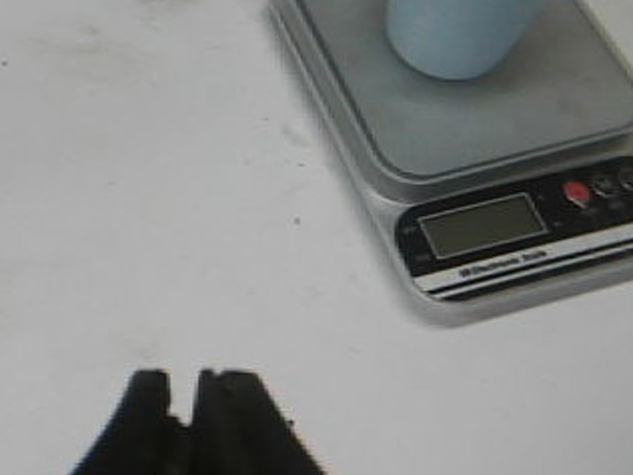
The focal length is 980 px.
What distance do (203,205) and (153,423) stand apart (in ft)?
1.128

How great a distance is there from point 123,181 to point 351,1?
14.0 centimetres

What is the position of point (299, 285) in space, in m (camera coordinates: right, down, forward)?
(-0.008, 0.021, 0.434)

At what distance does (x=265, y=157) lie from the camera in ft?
1.528

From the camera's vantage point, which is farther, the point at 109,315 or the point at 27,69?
the point at 27,69

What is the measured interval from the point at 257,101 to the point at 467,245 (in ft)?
0.416

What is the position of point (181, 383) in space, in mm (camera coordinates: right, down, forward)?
(-55, 60, 401)

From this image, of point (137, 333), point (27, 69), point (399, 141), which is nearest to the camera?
point (137, 333)

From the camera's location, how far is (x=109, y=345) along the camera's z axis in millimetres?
403

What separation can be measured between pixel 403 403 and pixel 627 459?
0.303 feet

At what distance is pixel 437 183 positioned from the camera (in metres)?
0.433

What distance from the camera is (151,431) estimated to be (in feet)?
0.338

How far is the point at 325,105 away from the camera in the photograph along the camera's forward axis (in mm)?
462

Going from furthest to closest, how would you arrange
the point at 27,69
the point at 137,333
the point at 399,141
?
the point at 27,69 → the point at 399,141 → the point at 137,333

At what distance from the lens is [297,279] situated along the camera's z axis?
43.5 cm

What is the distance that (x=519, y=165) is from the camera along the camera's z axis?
449 millimetres

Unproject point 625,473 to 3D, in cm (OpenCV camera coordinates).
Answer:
(12.3, 9.5, 41.7)

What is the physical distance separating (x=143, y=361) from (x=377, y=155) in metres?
0.134

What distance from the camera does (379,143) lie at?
17.15 inches

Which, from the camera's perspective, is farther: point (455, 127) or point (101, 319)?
point (455, 127)

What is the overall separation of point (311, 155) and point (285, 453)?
0.376m

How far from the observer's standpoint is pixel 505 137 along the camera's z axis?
449 millimetres
